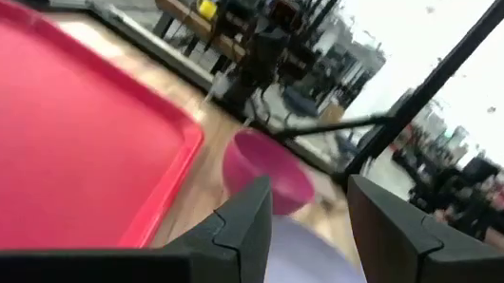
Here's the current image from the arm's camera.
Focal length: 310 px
Robot, how far are your fingertips from the tray near <90, 144>? Tell me briefly.
Answer: Estimated at 12.7 inches.
